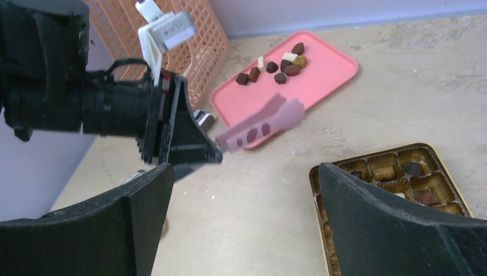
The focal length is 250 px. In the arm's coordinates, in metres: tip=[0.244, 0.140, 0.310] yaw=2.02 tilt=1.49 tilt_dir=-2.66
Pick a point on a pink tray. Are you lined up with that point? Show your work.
Pink tray: at (327, 80)
Going straight down, the gripper lands at: (319, 252)
Gap right in the image ≈ 0.073 m
Gap up in the image ≈ 0.336 m
Image right, in the arm's axes = (cos(yaw), sin(yaw)) = (cos(2.02), sin(2.02)) = (-0.434, 0.901)
Image up, in the arm's axes = (-sin(yaw), cos(yaw)) = (-0.901, -0.434)
Move = gap right × image right + gap up × image up = 0.073 × (-0.434, 0.901) + 0.336 × (-0.901, -0.434) = (-0.334, -0.080) m
New position = tip + move = (0.244, 0.140) + (-0.334, -0.080) = (-0.090, 0.060) m
Distance to move = √((-0.334)² + (-0.080)²) = 0.343 m
Lined up (within 0.02 m)? 0.343 ≥ 0.02, so no
